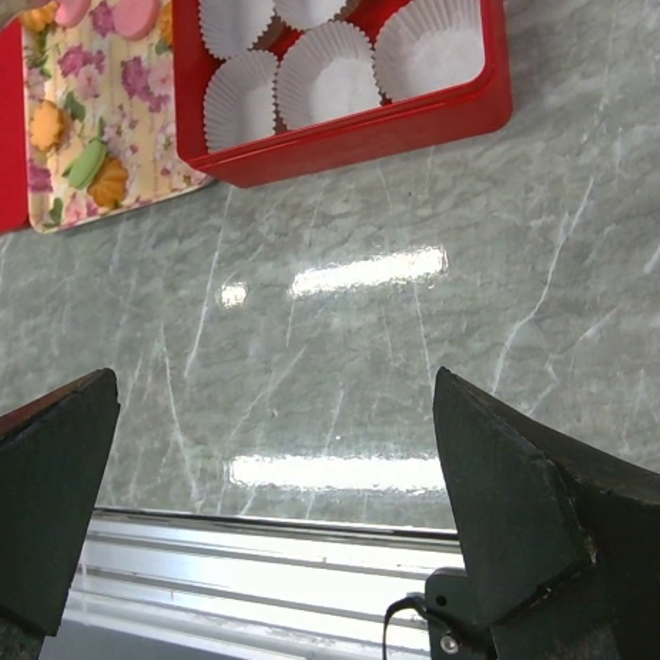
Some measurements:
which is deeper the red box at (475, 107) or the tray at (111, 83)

the tray

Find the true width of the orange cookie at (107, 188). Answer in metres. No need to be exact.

0.03 metres

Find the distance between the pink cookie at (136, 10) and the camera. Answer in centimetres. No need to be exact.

46 centimetres

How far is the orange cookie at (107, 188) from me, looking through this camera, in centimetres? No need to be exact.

46 centimetres

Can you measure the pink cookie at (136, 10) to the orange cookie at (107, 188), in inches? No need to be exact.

6 inches

